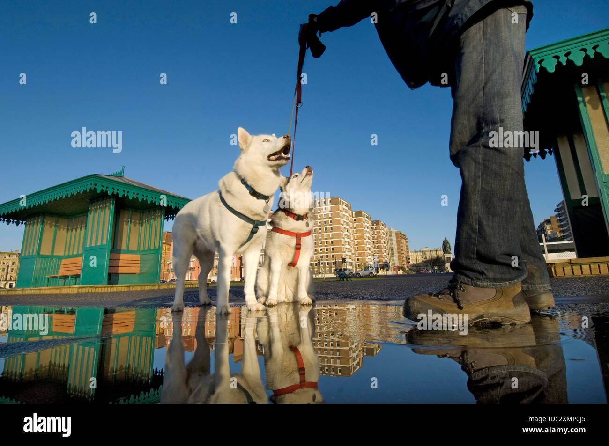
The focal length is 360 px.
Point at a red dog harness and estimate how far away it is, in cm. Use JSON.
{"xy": [293, 235], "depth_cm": 164.1}
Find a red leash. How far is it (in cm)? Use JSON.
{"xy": [298, 98], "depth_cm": 162.2}
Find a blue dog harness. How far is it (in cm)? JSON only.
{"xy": [245, 217], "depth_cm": 136.7}
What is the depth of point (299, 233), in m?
1.659
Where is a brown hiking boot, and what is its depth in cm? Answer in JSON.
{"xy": [472, 303], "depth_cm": 86.3}
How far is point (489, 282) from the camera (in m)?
0.869
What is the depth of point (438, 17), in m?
0.996
